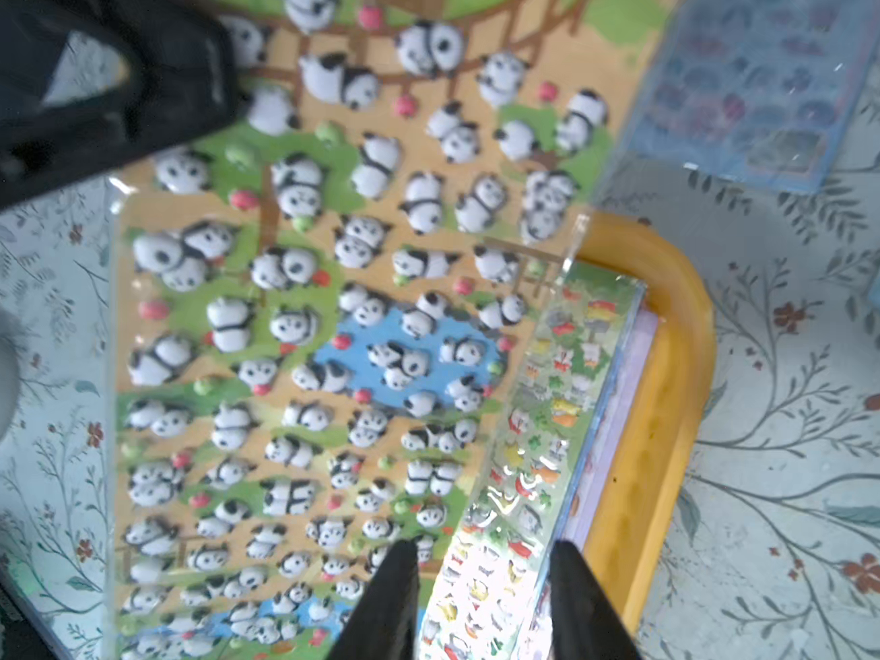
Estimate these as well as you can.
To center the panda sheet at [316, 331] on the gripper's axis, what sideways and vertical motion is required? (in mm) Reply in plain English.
Aligning the claw with the panda sheet at [316, 331] in the gripper frame takes 40 mm to the left and 36 mm up.
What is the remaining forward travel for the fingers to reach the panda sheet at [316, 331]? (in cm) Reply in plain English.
The panda sheet at [316, 331] lies ahead of the gripper tips, along the gripper axis, by 2.9 cm.
